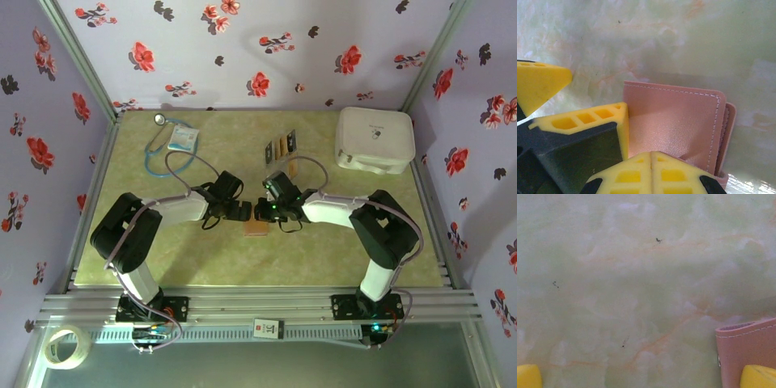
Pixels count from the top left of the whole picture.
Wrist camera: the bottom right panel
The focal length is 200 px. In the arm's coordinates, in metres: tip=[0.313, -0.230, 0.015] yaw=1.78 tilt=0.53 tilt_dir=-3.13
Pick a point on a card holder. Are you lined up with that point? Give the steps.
Card holder: pixel (761, 345)
Going straight down, the gripper lands at: (639, 359)
Offset right in the image ≈ 0.056 m
Offset up in the image ≈ 0.009 m
Image right, in the arm's axes = (cos(yaw), sin(yaw)) = (cos(1.78), sin(1.78)) = (-0.208, 0.978)
Image up, in the arm's axes = (-sin(yaw), cos(yaw)) = (-0.978, -0.208)
Move = offset right × image right + offset up × image up = 0.056 × (-0.208, 0.978) + 0.009 × (-0.978, -0.208) = (-0.020, 0.053) m
Goal = tip + move = (0.313, -0.230) + (-0.020, 0.053) = (0.293, -0.177) m
Length of the move = √((-0.020)² + 0.053²) = 0.057 m
Lined up (within 0.02 m)? 0.057 ≥ 0.02, so no
